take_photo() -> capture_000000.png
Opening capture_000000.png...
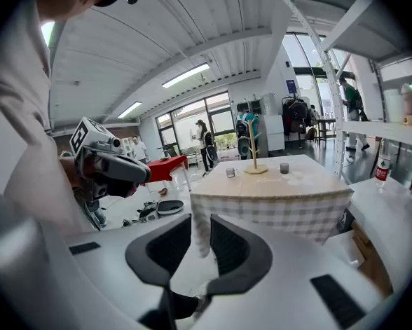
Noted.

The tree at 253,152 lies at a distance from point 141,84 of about 295 cm.
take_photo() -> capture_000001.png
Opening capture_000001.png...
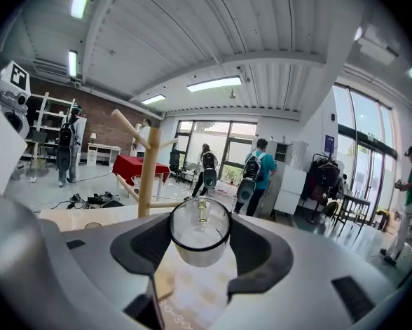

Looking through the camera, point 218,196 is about 309 cm away.
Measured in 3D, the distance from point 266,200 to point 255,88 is 264 cm.
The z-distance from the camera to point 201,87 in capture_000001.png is 192 cm.
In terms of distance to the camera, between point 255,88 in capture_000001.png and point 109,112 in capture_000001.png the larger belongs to point 109,112 in capture_000001.png.
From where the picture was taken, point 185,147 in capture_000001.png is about 442 cm away.
